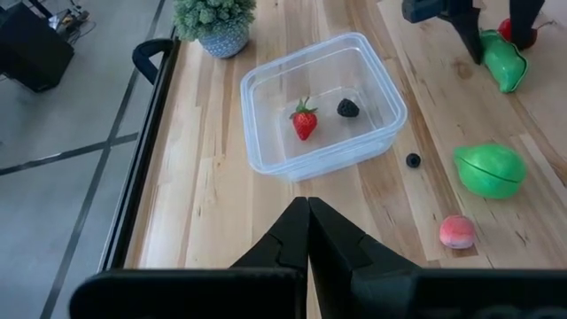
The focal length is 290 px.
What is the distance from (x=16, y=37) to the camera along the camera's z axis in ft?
8.783

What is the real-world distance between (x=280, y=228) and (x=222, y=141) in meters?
0.363

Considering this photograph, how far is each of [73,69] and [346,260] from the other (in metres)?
3.963

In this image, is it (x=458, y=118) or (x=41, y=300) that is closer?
(x=458, y=118)

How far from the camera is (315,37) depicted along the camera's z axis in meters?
0.481

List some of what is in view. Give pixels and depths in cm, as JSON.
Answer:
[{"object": "dark berry", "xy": [347, 109], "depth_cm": 36.0}, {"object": "strawberry", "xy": [303, 121], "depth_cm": 35.7}]

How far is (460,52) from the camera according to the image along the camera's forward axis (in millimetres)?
365

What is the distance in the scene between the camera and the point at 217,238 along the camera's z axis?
34.2 centimetres

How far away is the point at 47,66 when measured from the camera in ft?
9.582

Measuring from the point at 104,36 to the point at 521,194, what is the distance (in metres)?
4.131

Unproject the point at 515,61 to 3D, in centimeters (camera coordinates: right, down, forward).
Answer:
(24.3, -10.6, 30.0)

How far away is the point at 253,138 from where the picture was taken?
0.324 metres

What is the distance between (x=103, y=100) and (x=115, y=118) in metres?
0.388

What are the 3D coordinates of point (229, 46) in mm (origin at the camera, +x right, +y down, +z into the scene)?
(-98, -204, 504)

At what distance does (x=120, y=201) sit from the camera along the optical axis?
0.414 meters

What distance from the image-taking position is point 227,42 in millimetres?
493

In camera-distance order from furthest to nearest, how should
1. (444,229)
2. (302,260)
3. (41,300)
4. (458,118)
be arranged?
(41,300)
(458,118)
(444,229)
(302,260)

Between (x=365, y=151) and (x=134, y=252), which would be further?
(x=134, y=252)
